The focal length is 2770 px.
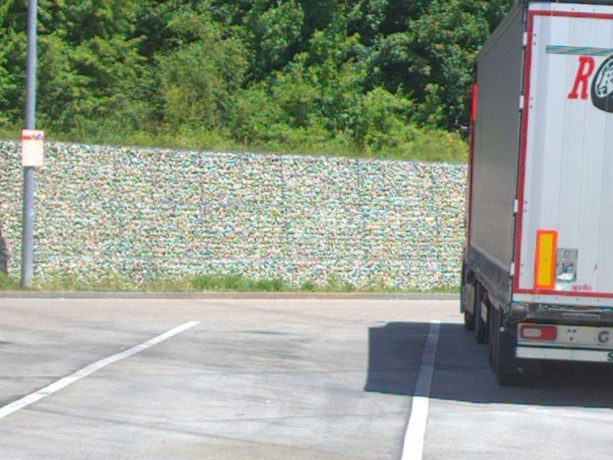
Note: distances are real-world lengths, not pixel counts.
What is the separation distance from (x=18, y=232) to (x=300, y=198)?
6.62 m

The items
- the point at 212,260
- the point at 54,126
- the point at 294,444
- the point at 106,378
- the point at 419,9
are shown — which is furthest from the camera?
the point at 419,9

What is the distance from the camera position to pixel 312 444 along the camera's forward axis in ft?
71.6

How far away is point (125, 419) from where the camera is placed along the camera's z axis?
23.2m

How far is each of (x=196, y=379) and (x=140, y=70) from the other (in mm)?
25153

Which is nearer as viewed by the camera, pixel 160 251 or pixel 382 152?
pixel 160 251

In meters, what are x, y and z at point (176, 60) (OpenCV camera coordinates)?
(-2.59, -3.38, 56.09)

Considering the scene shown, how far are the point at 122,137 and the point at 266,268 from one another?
360 cm

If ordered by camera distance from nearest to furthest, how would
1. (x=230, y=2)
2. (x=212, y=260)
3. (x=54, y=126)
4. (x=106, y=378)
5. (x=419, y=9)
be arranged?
(x=106, y=378) → (x=54, y=126) → (x=212, y=260) → (x=230, y=2) → (x=419, y=9)

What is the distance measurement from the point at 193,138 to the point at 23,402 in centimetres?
2938

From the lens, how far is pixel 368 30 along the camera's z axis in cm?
5748

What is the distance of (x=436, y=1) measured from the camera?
5993 cm

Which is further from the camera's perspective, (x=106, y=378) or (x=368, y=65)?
(x=368, y=65)

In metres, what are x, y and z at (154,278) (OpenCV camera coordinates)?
(-2.74, 0.89, 50.39)

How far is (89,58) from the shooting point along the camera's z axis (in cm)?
5290

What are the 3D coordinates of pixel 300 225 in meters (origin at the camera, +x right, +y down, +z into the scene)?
(-0.12, -0.09, 53.06)

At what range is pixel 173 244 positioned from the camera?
167 feet

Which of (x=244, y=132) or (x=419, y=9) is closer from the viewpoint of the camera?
(x=244, y=132)

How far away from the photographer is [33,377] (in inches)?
1081

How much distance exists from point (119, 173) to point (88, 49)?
3463 mm

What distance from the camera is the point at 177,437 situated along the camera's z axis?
2198cm

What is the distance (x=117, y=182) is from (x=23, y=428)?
1118 inches

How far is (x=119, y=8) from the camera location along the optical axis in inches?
2107
